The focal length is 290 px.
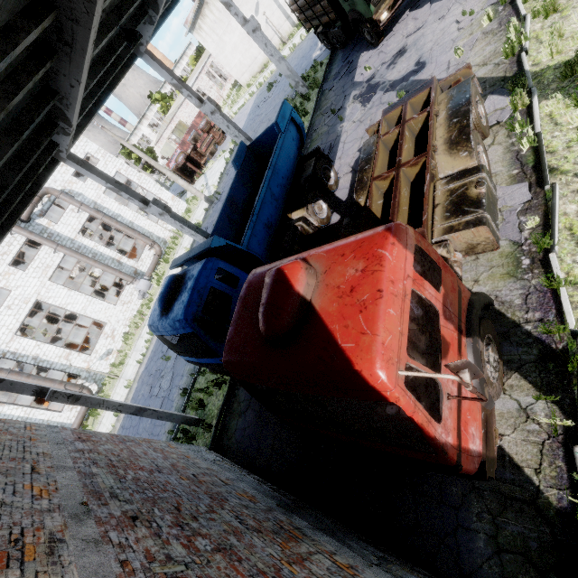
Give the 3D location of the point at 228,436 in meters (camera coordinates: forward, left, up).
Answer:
(9.33, 1.94, -4.77)

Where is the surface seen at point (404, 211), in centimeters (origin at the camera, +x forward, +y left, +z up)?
(620, -247, 166)

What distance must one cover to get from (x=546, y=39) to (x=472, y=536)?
10623 mm

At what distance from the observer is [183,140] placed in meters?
35.4

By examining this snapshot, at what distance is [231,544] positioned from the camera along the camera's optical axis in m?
3.77

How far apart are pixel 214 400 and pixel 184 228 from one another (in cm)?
688

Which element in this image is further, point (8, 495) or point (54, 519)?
point (8, 495)

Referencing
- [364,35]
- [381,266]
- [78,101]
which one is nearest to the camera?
[381,266]

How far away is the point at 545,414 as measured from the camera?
168 inches

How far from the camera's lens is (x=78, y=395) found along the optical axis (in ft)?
27.9

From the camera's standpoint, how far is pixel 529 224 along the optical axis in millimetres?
5473

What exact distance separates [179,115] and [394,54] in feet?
136

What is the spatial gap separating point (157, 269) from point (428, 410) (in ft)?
95.7

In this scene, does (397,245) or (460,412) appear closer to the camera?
(397,245)

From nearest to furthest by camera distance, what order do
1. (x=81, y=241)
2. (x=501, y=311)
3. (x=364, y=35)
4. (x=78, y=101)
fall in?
(x=501, y=311) → (x=78, y=101) → (x=364, y=35) → (x=81, y=241)

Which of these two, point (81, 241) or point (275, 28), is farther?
point (275, 28)

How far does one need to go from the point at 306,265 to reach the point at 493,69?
9052 mm

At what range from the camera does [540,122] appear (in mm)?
6297

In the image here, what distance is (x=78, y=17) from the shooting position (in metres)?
5.48

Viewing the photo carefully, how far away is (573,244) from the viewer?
4914 mm

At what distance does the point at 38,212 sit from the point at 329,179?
2489 cm

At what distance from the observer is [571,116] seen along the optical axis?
5.88m

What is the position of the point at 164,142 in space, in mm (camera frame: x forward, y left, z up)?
(49375, 21216, 25073)
